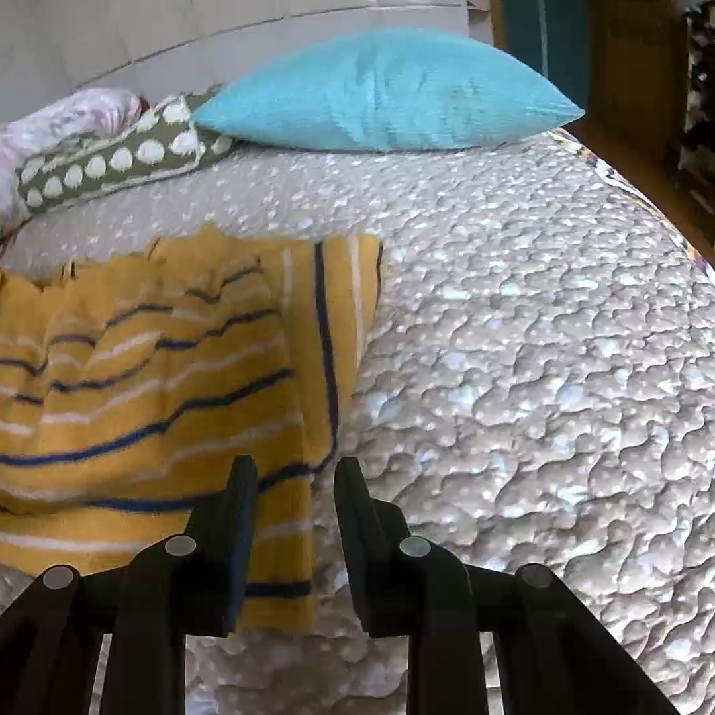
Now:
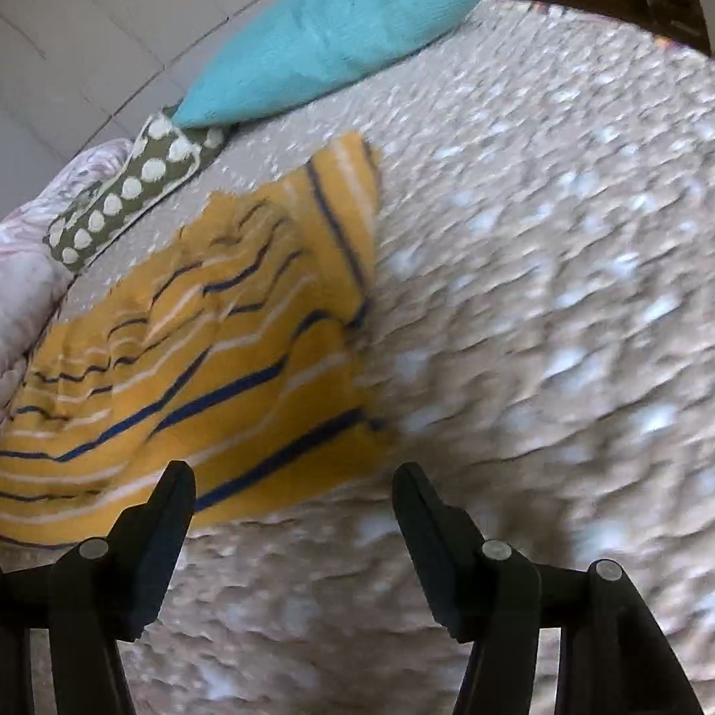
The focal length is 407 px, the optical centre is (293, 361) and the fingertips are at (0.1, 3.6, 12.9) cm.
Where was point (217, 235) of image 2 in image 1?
[197, 283]
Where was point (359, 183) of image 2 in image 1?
[362, 298]
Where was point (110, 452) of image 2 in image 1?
[26, 476]
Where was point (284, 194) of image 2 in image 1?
[280, 268]
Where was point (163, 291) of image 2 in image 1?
[121, 320]
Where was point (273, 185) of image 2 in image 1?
[271, 244]
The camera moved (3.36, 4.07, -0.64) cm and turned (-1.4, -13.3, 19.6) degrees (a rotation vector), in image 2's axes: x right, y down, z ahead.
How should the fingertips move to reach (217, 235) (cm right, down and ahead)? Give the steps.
Same point in image 1: (197, 283)
Lens distortion: too large to triangulate
Depth by eye ≈ 26.1 cm
Right of the camera ≈ -5.1 cm
Down from the camera ≈ -8.5 cm
Offset = (right, down, depth) − fingertips = (-5.1, -8.5, 26.1) − (0.1, 3.6, 12.9) = (-5.2, -12.1, 13.2) cm
Between the fingers? no
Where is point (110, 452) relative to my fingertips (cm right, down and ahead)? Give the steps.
Same point in image 1: (26, 476)
Lens distortion: too large to triangulate
Depth by eye ≈ 20.4 cm
Right of the camera ≈ -10.0 cm
Down from the camera ≈ 5.0 cm
Offset = (right, down, depth) − fingertips = (-10.0, 5.0, 20.4) − (0.1, 3.6, 12.9) = (-10.1, 1.4, 7.5) cm
Between the fingers? no
